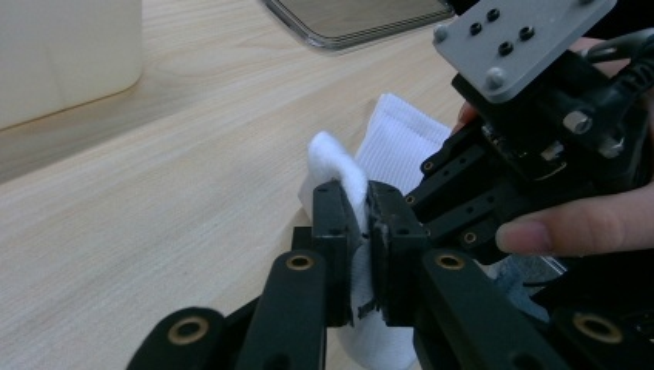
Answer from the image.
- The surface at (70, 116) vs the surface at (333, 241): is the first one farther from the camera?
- yes
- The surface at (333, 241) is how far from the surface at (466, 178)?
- 116 mm
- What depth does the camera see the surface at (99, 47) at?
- 174 mm
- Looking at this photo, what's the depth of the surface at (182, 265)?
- 167 mm
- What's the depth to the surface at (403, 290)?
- 76 mm
